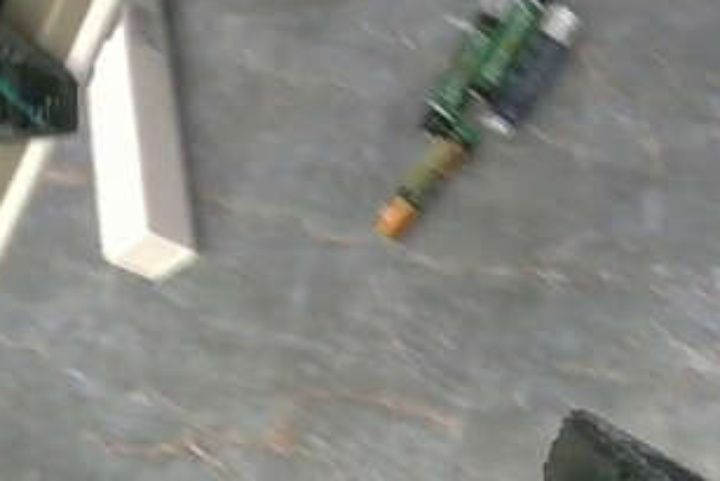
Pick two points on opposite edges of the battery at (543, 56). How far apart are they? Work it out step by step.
Physical span ~ 4.3 cm
Edge pixels: (493, 131), (573, 12)
Apparent span = sqrt((573 - 493)**2 + (131 - 12)**2) = 143 px
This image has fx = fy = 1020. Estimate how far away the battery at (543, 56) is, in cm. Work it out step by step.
Depth = focal length * physical span / apparent span = 1020 * 4.3 / 143 = 30.7 cm
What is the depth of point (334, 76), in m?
0.377
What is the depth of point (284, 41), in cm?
40.2
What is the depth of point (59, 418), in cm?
43.5
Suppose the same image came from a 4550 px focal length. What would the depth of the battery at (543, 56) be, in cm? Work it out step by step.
Depth = focal length * physical span / apparent span = 4550 * 4.3 / 143 = 136.8 cm
